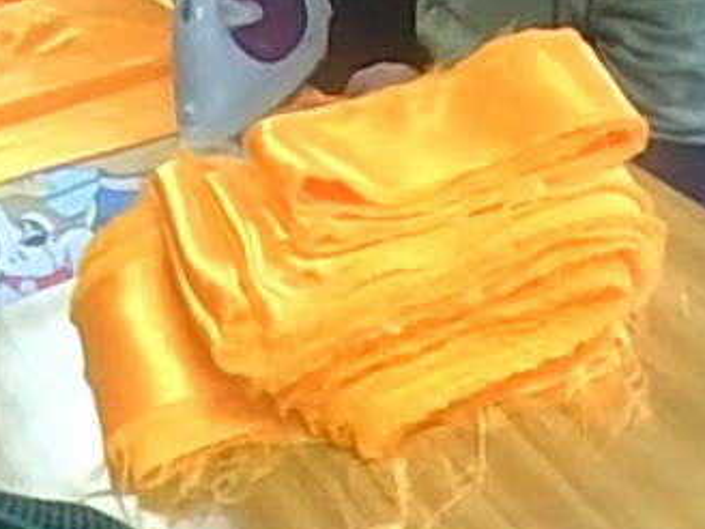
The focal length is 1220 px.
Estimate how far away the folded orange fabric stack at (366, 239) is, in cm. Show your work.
Opposite edges: (86, 373), (642, 189)
Physical size ≈ 17.5 cm
Size in the image = √((642 − 86)² + (373 − 189)²) = 586 px
Distance = focal length × physical size ÷ size in the image = 1220 × 17.5 ÷ 586 = 36.4 cm
